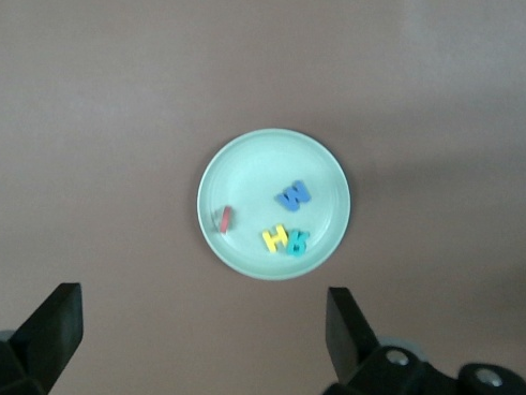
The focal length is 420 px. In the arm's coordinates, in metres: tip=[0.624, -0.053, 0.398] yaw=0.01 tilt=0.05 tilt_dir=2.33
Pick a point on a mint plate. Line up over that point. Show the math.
Mint plate: pixel (244, 167)
Where the gripper would land: (233, 180)
Gap right in the picture ≈ 0.015 m
Gap up in the picture ≈ 0.017 m
Picture right, in the arm's axes = (cos(yaw), sin(yaw)) = (cos(0.01), sin(0.01)) = (1.000, 0.010)
Picture up, in the arm's axes = (-sin(yaw), cos(yaw)) = (-0.010, 1.000)
Move = gap right × picture right + gap up × picture up = 0.015 × (1.000, 0.010) + 0.017 × (-0.010, 1.000) = (0.015, 0.017) m
New position = tip + move = (0.624, -0.053) + (0.015, 0.017) = (0.639, -0.036) m
Length of the move = √(0.015² + 0.017²) = 0.023 m
Already lined up (within 0.02 m)? 0.023 ≥ 0.02, so no
